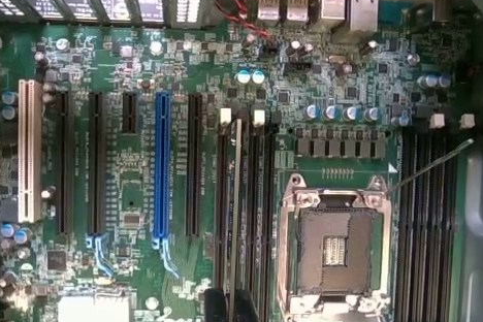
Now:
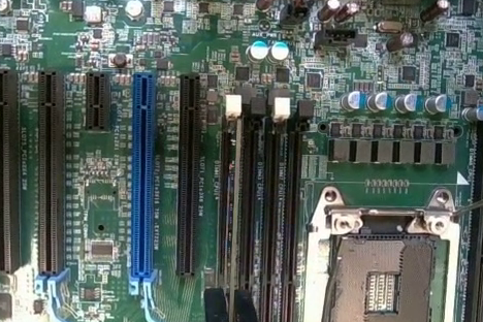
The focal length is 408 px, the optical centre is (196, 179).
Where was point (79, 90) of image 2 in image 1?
[117, 104]
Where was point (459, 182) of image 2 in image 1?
[390, 170]
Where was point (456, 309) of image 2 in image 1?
[390, 264]
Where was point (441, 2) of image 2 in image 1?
[371, 43]
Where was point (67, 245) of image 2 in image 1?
[107, 215]
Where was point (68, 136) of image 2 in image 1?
[108, 138]
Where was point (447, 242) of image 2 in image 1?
[382, 214]
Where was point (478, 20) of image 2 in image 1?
[401, 54]
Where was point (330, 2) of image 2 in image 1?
[293, 43]
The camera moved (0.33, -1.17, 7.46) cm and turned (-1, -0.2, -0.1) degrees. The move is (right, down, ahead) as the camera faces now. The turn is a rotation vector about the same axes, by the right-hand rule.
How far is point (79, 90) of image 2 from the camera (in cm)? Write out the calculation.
Match in image 1: (117, 104)
Lens distortion: small
With the camera's turn undone = (117, 104) rotated by (1, 0.2, 0.1) degrees = (118, 97)
Shift in x = 118 - 79 = 39 px
Pixels from centre = 118 - 196 = -78 px
Depth = (focal length * move right - pixels from centre * move ahead) / shift = (408 * 0.33 - (-78) * 7.46) / 39 = (134.64 - (-581.88)) / 39 = 716.52 / 39 = 18.4 cm
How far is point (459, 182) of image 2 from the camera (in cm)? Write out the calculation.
Match in image 1: (390, 170)
Lens distortion: small
With the camera's turn undone = (390, 170) rotated by (1, 0.2, 0.1) degrees = (392, 163)
Shift in x = 392 - 459 = -67 px
Pixels from centre = 392 - 196 = 196 px
Depth = (focal length * move right - pixels from centre * move ahead) / shift = (408 * 0.33 - 196 * 7.46) / (-67) = (134.64 - 1462.16) / (-67) = -1327.52 / (-67) = 19.8 cm
